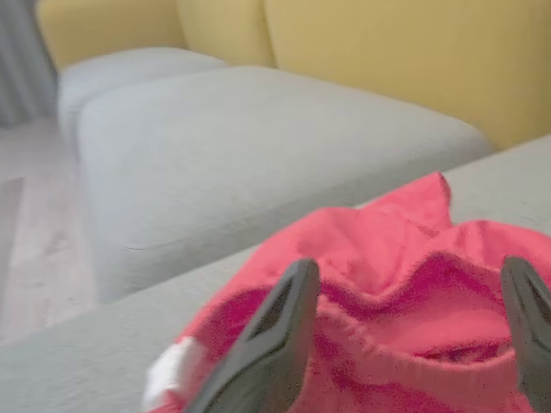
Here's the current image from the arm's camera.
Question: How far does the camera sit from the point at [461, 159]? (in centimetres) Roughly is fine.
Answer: It's 65 centimetres away.

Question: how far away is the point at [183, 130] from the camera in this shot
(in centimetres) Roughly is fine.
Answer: Maybe 84 centimetres.

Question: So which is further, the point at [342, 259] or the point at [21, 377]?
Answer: The point at [21, 377] is deeper.

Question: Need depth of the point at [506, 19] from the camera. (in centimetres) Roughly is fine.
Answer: Maybe 64 centimetres.

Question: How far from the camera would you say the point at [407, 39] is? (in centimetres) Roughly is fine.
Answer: The depth is 88 centimetres.

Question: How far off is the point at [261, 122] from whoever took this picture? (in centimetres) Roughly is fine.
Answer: Roughly 79 centimetres.

